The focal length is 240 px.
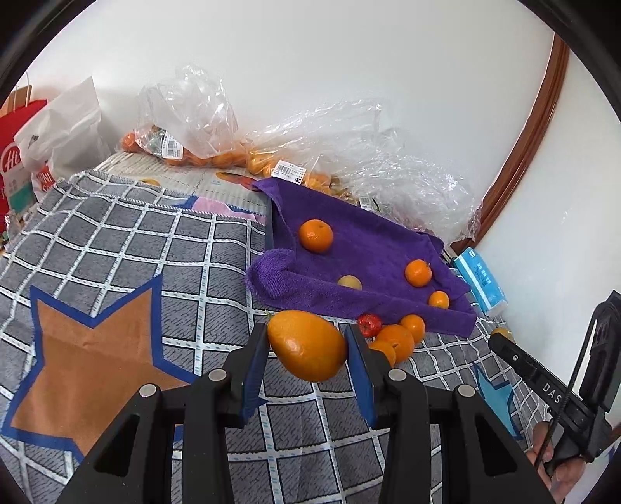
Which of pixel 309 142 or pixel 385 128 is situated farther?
pixel 385 128

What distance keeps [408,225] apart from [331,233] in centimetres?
27.5

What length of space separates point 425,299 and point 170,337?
0.33m

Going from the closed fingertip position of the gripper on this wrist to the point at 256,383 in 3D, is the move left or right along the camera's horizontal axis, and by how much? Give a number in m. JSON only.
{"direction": "left", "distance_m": 0.019}

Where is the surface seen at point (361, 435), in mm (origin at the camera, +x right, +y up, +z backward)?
(40, -121, -140)

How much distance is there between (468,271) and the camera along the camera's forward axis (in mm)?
447

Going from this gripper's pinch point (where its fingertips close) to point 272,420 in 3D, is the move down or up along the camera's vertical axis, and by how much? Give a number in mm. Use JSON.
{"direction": "down", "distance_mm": 61}

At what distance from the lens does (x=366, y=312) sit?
0.22 m

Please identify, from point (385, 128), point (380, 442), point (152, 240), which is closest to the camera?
point (380, 442)

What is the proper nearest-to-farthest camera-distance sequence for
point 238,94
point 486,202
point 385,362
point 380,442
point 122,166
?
1. point 385,362
2. point 380,442
3. point 122,166
4. point 238,94
5. point 486,202

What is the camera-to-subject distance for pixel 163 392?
0.07 metres

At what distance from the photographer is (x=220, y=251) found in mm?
216

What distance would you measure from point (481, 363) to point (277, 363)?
1.030 feet

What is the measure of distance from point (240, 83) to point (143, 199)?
0.31 metres

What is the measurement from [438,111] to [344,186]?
33.6 centimetres

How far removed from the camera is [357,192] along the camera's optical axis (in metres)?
0.41

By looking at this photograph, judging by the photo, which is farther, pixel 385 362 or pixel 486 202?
pixel 486 202

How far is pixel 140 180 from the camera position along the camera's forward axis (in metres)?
0.24

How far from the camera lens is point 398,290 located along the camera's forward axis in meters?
0.31

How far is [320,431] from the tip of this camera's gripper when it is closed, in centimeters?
7.4

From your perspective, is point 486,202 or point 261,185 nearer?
point 261,185

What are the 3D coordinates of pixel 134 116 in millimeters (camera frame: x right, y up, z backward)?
(-367, 326, -328)

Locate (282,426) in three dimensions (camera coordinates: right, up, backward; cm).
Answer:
(-1.5, -10.0, -12.8)

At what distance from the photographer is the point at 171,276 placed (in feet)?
0.57

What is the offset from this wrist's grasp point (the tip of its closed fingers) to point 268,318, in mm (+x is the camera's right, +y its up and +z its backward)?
(-31, -6, -63)

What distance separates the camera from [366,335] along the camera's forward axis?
217 millimetres

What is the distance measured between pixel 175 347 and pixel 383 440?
166 mm
